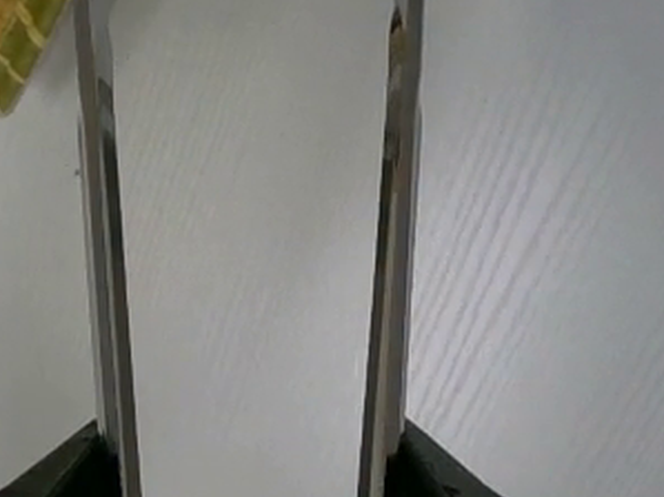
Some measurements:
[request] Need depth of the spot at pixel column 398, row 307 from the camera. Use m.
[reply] The camera is 0.343 metres from the spot at pixel column 398, row 307.
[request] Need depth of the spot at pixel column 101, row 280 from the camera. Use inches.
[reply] About 13.7 inches.
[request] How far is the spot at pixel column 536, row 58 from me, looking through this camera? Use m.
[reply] Looks like 0.318 metres.
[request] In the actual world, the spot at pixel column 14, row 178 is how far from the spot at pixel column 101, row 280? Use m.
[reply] Straight line: 0.053 metres.
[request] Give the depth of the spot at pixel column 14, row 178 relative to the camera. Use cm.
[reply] Depth: 34.2 centimetres.
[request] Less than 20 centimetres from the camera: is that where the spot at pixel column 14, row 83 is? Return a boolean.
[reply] false
